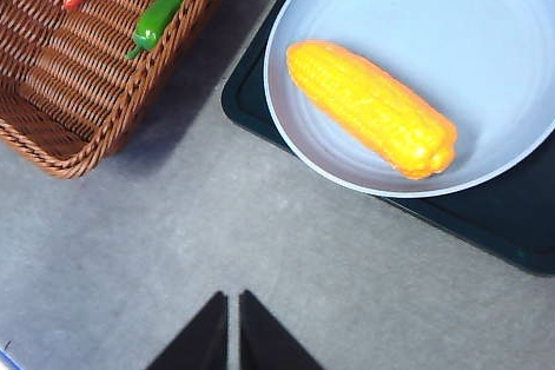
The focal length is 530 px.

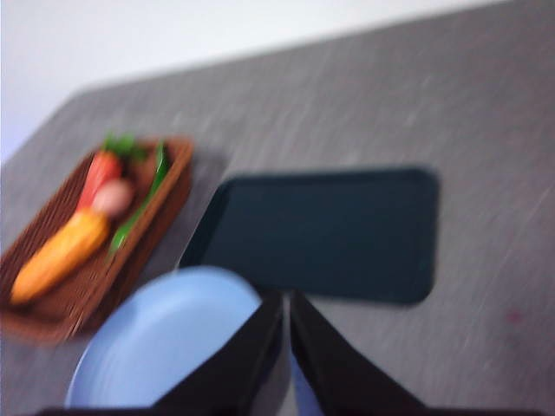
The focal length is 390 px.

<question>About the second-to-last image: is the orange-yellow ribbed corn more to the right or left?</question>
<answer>Right.</answer>
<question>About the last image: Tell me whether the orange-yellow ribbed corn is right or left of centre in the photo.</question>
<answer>Left.</answer>
